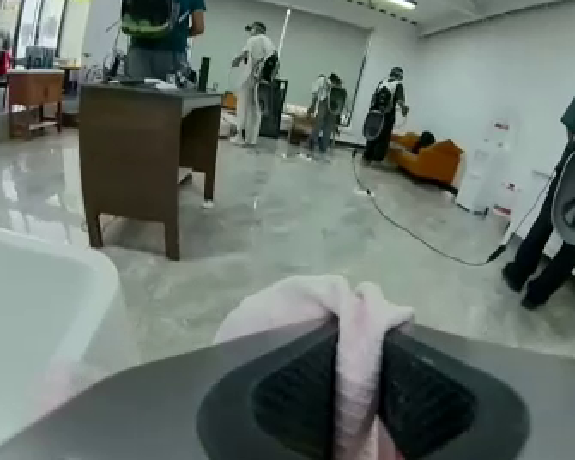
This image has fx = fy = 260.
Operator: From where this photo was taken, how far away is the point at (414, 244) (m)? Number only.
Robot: 1.75
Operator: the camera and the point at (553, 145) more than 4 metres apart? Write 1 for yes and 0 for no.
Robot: 0
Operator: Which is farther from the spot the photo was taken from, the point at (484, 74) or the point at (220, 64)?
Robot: point at (220, 64)
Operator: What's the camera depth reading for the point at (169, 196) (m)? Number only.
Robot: 1.14
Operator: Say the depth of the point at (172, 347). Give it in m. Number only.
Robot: 0.88
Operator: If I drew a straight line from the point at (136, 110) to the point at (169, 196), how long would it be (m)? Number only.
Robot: 0.38
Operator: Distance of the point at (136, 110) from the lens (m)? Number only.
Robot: 0.94
